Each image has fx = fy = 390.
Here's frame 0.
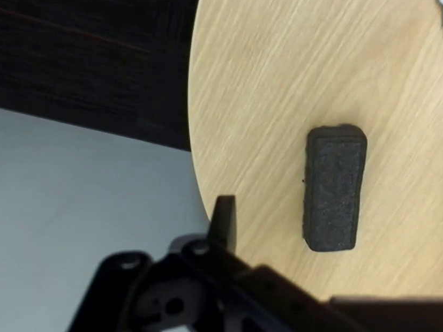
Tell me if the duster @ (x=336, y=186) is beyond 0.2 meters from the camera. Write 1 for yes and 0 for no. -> 1
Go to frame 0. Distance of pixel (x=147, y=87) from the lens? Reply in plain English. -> By my estimate, pixel (x=147, y=87) is 1.077 meters from the camera.
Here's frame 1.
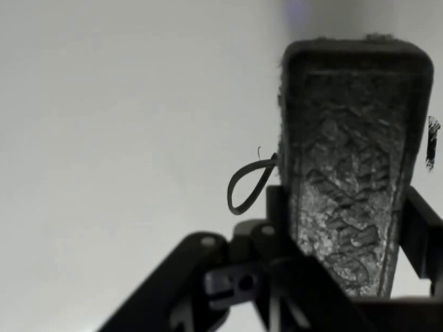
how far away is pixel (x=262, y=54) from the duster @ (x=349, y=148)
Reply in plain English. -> The distance from the duster @ (x=349, y=148) to pixel (x=262, y=54) is 0.114 meters.
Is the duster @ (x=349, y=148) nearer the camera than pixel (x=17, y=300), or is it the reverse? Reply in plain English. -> Of the duster @ (x=349, y=148) and pixel (x=17, y=300), the shallower in depth is the duster @ (x=349, y=148).
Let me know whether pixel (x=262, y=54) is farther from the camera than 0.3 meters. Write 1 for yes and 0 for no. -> 0
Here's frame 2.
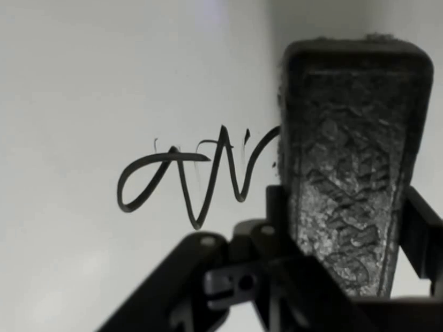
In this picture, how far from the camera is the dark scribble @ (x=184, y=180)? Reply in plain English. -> By my estimate, the dark scribble @ (x=184, y=180) is 0.240 meters from the camera.
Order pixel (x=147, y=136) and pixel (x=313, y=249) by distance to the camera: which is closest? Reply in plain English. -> In the depth comparison of pixel (x=147, y=136) and pixel (x=313, y=249), the closer one is pixel (x=313, y=249).
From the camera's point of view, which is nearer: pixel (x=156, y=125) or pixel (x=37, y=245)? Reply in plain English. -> In the comparison between pixel (x=156, y=125) and pixel (x=37, y=245), the closer to the camera is pixel (x=156, y=125).
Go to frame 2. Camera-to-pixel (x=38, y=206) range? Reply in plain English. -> The camera is separated from pixel (x=38, y=206) by 0.257 meters.
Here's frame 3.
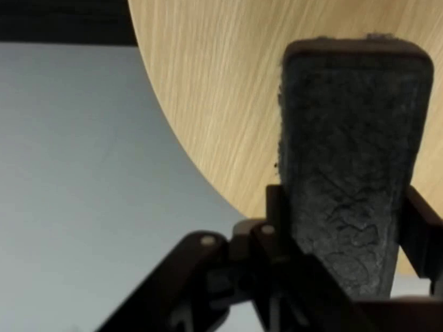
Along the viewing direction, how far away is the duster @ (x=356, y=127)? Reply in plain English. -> The duster @ (x=356, y=127) has a depth from the camera of 0.126 meters.
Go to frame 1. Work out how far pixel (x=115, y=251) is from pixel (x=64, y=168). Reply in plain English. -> The 3D distance between pixel (x=115, y=251) and pixel (x=64, y=168) comes to 0.072 meters.
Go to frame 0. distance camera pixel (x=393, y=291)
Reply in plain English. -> The estimated depth of pixel (x=393, y=291) from the camera is 0.441 meters.
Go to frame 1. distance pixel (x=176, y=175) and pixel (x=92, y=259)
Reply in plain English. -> The vector from pixel (x=176, y=175) to pixel (x=92, y=259) has a length of 0.106 meters.
